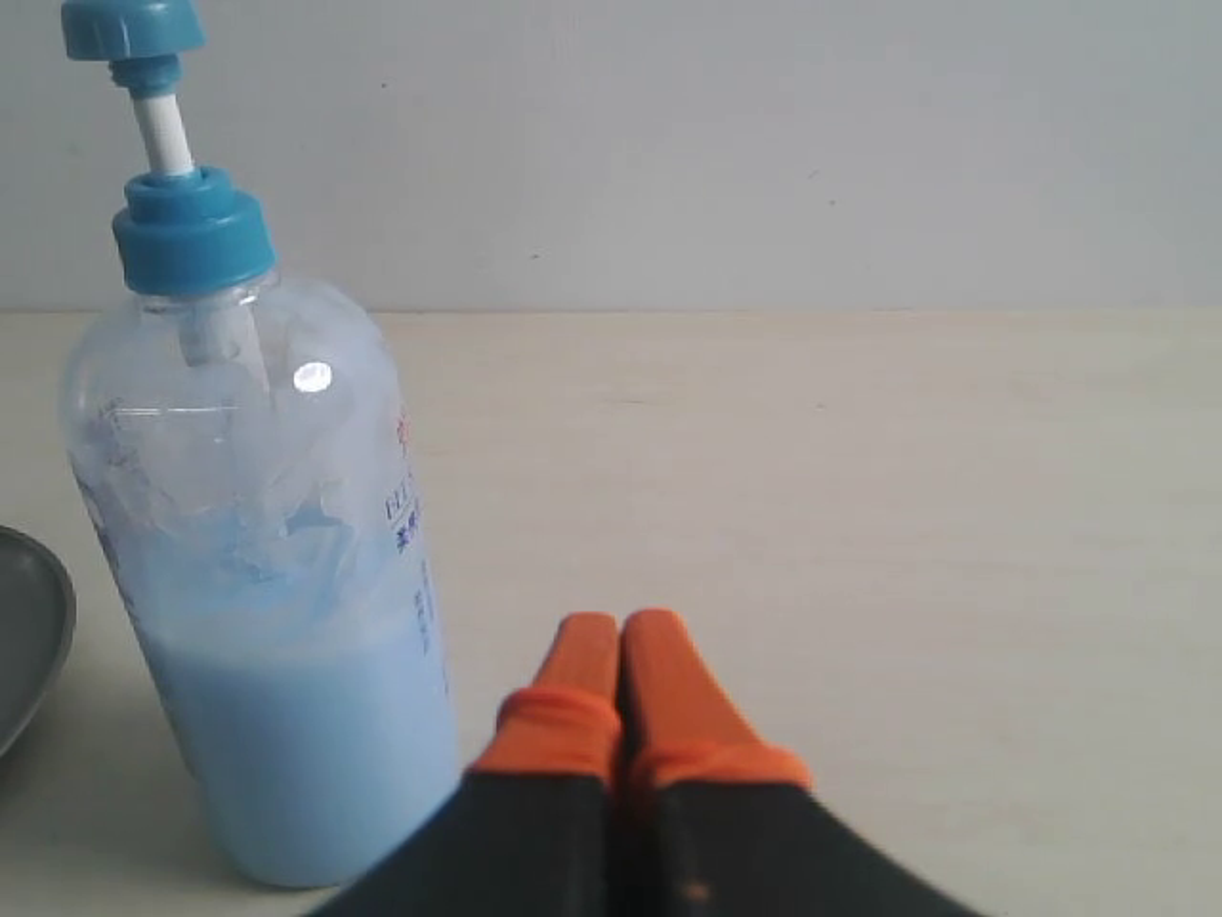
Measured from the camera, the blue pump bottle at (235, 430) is 237 millimetres away.
